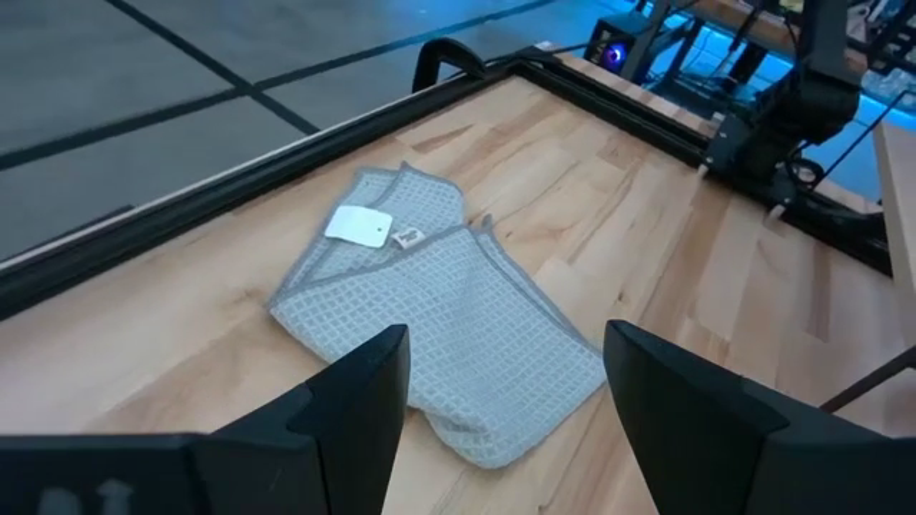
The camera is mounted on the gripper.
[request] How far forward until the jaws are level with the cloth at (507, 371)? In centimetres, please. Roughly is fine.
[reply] 19
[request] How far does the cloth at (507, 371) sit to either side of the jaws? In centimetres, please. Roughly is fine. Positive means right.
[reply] +2
